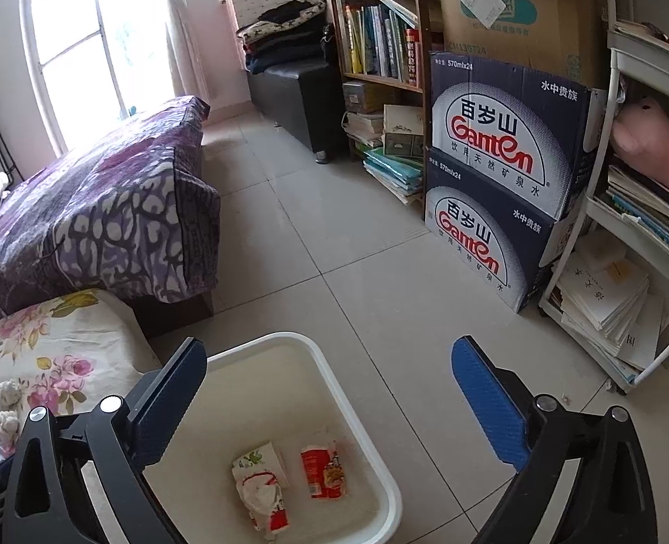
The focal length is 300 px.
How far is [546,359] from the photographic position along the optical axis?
486 millimetres

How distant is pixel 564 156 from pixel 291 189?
900 millimetres

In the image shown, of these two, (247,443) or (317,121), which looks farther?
(317,121)

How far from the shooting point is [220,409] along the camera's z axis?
12.79 inches

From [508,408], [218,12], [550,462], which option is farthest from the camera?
[218,12]

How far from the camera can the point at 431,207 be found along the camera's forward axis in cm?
75.1

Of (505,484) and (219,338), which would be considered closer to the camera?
(505,484)

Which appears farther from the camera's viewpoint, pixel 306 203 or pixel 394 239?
pixel 306 203

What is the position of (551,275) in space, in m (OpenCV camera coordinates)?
(0.478, 0.013, 0.544)

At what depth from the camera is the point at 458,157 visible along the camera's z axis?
591 mm

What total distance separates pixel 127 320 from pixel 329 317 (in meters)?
0.41

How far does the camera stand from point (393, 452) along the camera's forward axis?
1.411ft

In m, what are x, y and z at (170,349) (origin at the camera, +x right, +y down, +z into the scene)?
(-0.378, 0.185, 0.616)

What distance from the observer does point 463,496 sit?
35.3 cm

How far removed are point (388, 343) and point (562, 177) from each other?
44.4 centimetres

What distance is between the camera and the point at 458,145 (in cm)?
57.4

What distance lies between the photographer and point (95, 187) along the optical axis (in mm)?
493

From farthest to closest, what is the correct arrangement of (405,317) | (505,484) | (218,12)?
1. (218,12)
2. (405,317)
3. (505,484)

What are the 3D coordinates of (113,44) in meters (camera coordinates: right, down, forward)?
(-1.737, -1.754, 1.369)

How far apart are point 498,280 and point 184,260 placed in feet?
2.11

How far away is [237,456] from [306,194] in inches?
33.32

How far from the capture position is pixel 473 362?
9.2cm

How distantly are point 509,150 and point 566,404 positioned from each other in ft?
1.61
